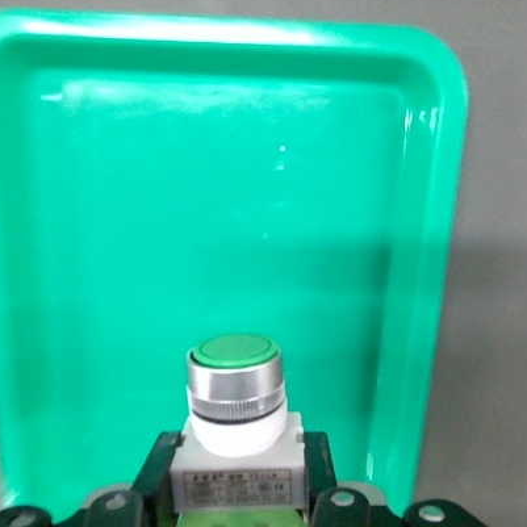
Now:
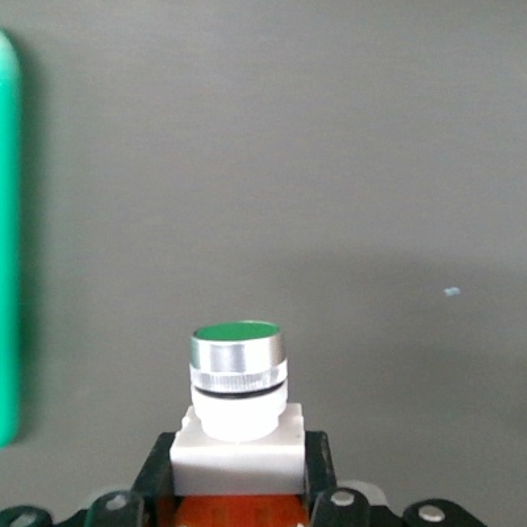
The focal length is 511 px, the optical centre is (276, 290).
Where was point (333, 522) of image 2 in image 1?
on the gripper
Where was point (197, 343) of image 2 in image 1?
moved
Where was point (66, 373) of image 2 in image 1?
[451, 461]
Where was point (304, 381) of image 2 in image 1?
out of view
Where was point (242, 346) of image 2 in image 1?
moved
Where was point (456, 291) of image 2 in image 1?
out of view
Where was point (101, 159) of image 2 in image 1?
out of view
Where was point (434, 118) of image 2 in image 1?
out of view
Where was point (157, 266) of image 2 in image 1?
out of view
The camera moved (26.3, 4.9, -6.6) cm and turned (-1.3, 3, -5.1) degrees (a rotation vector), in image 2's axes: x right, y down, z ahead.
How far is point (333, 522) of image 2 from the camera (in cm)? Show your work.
Match in image 1: it moves with the camera, so can't triangulate
Depth by eye ≈ 10.8 cm
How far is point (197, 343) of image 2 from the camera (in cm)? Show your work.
Match in image 1: it moved, so can't triangulate
Depth by eye ≈ 15.2 cm
